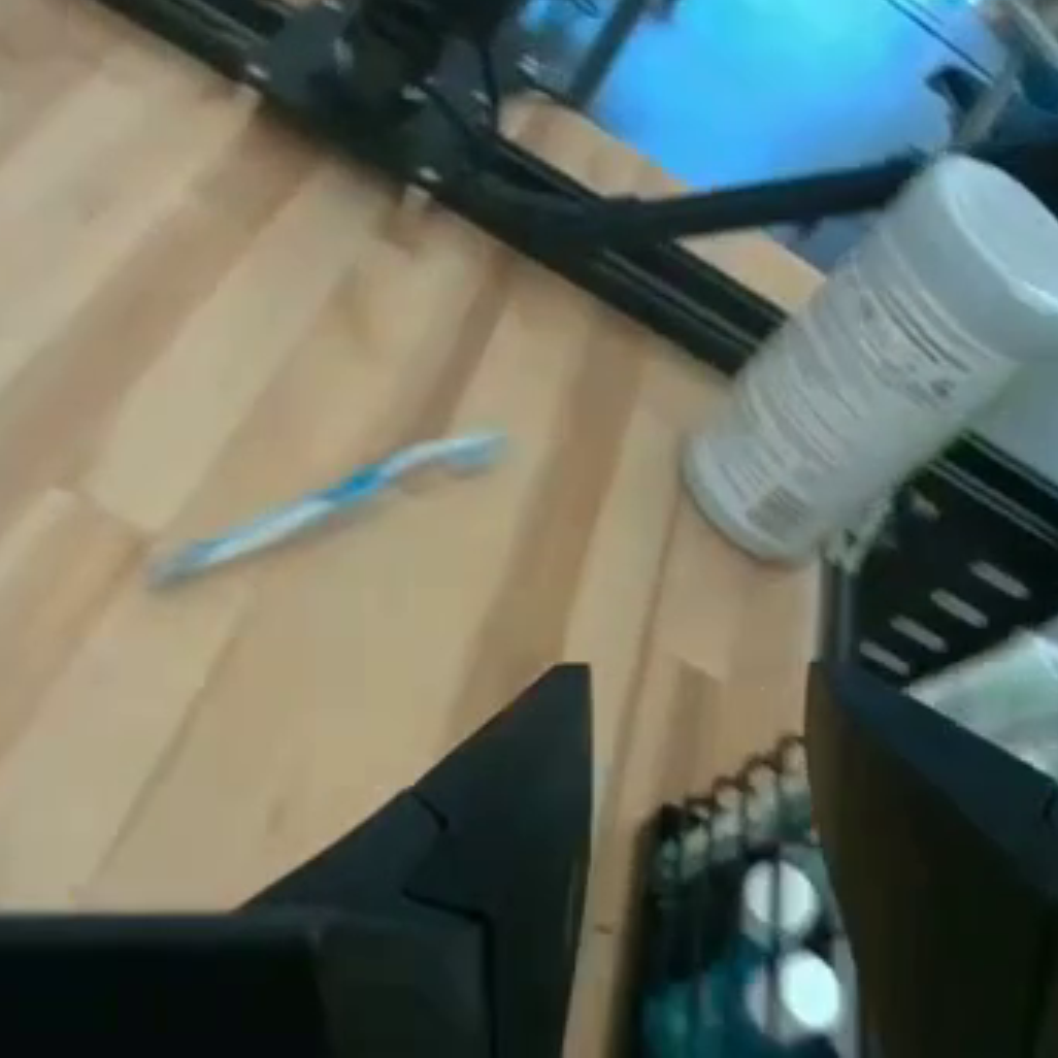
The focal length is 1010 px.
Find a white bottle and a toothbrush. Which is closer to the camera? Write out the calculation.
White bottle: pixel (966, 289), depth ~ 43.3 cm
Toothbrush: pixel (465, 453), depth ~ 49.3 cm
Depths: 43.3 < 49.3
Answer: white bottle
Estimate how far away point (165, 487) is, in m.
0.412
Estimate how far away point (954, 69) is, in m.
2.303
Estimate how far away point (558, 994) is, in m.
0.081
